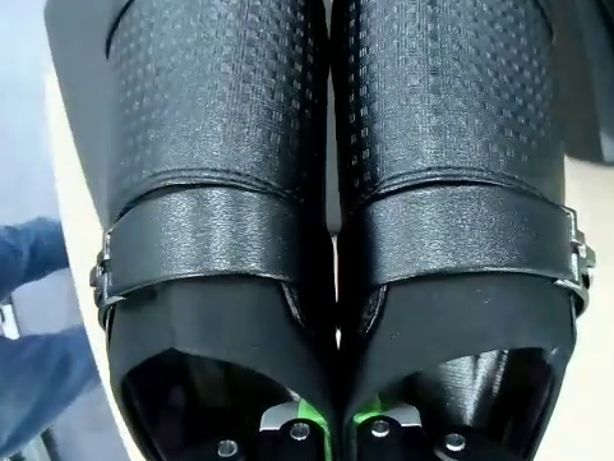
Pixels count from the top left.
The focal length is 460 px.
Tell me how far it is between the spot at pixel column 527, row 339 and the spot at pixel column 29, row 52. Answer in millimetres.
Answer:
roughly 1750 mm
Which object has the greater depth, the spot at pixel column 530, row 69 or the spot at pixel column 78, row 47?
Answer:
the spot at pixel column 78, row 47
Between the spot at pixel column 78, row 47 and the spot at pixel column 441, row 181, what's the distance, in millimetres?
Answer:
roughly 317 mm
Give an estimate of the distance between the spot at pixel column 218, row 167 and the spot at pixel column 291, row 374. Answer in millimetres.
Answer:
roughly 52 mm
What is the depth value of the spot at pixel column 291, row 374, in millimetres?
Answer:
roughly 104 mm
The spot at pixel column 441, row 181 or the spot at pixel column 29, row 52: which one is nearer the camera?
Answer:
the spot at pixel column 441, row 181
